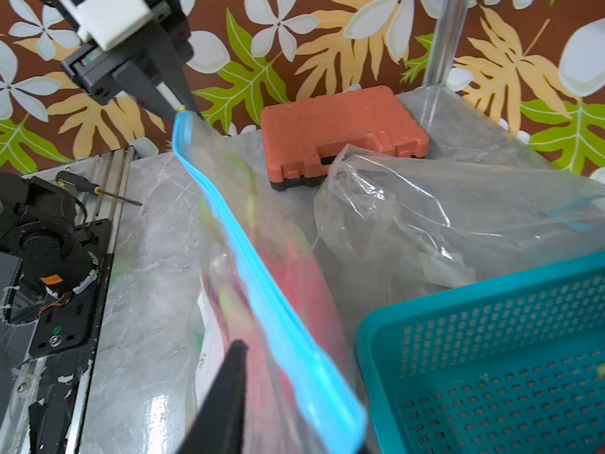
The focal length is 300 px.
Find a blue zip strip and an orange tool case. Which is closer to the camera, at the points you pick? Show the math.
Blue zip strip: at (328, 404), depth ≈ 7.0 cm
Orange tool case: at (307, 130), depth ≈ 54.3 cm
Depths: 7.0 < 54.3
Closer to the camera: blue zip strip
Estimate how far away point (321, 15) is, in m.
0.593
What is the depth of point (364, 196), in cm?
32.7
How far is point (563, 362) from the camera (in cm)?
30.3
